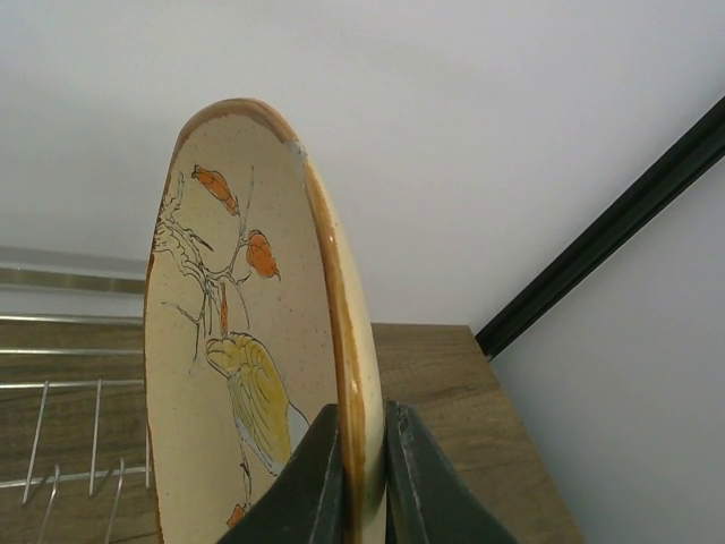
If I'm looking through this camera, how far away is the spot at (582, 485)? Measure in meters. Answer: around 0.489 meters
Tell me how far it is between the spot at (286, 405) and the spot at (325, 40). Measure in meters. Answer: around 0.203 meters
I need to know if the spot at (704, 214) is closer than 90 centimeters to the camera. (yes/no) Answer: yes
